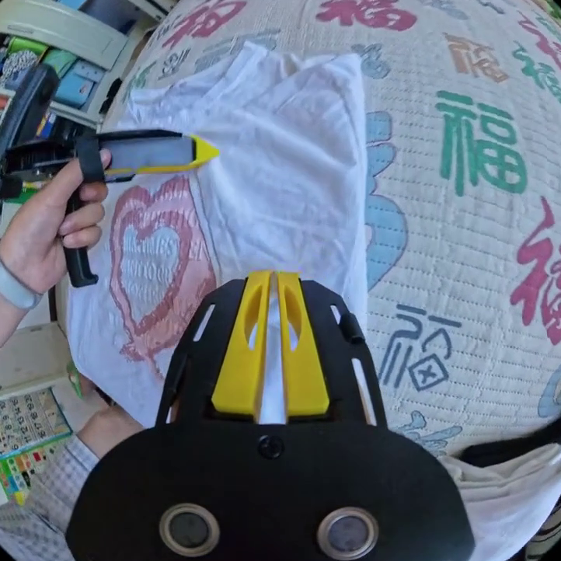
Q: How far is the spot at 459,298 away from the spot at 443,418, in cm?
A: 11.9 centimetres
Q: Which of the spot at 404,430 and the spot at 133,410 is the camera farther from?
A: the spot at 133,410
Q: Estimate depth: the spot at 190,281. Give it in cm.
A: 23.5 centimetres
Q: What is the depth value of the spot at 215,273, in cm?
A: 22.1 centimetres
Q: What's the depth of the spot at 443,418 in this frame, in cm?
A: 15.2 centimetres
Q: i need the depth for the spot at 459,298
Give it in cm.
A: 14.7 centimetres
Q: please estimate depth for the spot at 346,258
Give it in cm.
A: 17.5 centimetres
